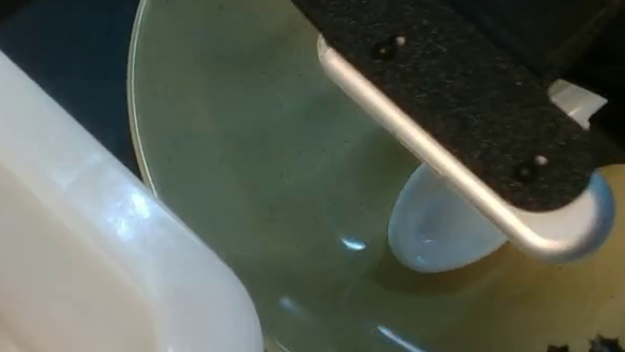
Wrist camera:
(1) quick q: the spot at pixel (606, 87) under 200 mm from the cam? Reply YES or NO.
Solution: NO
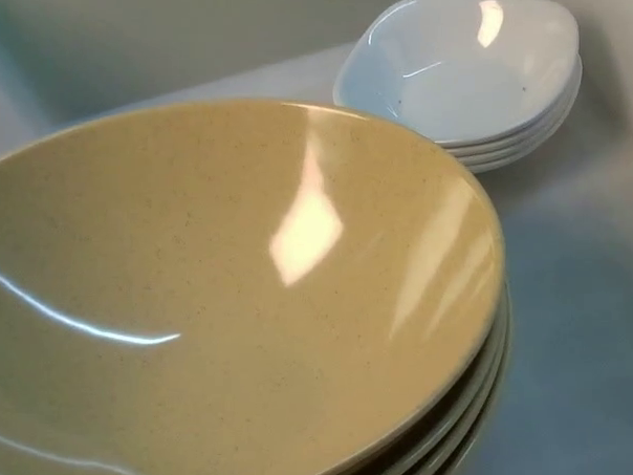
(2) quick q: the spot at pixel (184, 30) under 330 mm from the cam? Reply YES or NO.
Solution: NO
